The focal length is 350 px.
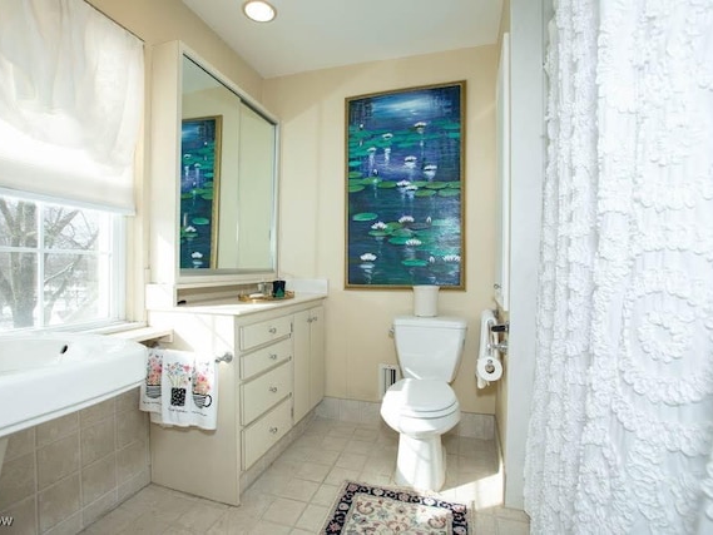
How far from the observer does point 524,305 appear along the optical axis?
1.58 meters

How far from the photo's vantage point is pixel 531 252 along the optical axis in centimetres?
157

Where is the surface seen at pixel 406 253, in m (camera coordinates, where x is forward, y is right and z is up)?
(2.38, 0.33, 0.09)

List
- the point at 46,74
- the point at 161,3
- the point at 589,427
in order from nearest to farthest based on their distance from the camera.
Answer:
the point at 589,427, the point at 46,74, the point at 161,3

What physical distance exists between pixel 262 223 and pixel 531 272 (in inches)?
68.3

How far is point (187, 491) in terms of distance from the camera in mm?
1652

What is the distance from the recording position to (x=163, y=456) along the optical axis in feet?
5.54

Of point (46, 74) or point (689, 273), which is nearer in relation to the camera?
point (689, 273)

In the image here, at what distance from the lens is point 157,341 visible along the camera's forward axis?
1.63 meters

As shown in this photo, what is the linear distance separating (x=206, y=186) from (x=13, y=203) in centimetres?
84

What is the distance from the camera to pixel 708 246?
0.49 meters

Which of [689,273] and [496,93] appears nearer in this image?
[689,273]

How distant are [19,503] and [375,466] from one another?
59.6 inches

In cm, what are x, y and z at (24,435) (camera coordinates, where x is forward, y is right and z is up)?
(121, -118, -59)

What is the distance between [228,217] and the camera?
83.2 inches

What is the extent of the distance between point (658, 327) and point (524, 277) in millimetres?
1064

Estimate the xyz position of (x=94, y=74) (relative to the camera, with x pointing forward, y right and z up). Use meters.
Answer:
(1.44, -1.09, 0.81)

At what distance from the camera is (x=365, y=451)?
2105mm

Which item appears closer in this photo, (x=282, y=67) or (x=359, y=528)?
(x=359, y=528)

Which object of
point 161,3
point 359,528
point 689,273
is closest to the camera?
point 689,273

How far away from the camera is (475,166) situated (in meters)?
2.29

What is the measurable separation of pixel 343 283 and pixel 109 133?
1572 millimetres

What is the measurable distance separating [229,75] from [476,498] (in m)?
2.84
